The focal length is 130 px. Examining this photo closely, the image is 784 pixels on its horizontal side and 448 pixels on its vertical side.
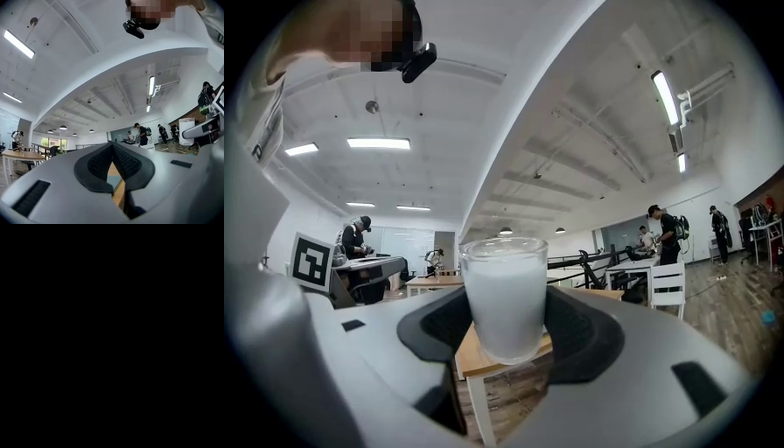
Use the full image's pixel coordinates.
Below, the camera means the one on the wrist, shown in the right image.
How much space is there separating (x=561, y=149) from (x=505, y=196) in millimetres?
2961

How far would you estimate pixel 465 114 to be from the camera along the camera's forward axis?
201.7 cm

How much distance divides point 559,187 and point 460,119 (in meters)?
4.02

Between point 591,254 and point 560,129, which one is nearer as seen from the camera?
point 560,129

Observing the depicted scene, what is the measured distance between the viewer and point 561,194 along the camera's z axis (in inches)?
210.60

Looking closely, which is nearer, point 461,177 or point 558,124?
point 558,124

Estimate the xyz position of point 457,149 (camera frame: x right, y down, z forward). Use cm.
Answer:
(-123.9, -179.9, 285.4)

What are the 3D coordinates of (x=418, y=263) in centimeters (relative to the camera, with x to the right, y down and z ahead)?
(-358.6, 158.9, 460.2)

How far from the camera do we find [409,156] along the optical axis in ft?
9.13

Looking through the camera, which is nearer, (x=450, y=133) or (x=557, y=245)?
(x=450, y=133)

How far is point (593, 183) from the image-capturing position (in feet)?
15.12

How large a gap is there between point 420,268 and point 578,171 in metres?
6.81

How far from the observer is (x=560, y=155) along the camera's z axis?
10.369 feet

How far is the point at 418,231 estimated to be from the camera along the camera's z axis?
4939mm

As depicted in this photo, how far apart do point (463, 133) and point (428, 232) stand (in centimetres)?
428.5

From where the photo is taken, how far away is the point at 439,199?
5150 millimetres

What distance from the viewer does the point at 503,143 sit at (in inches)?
44.68
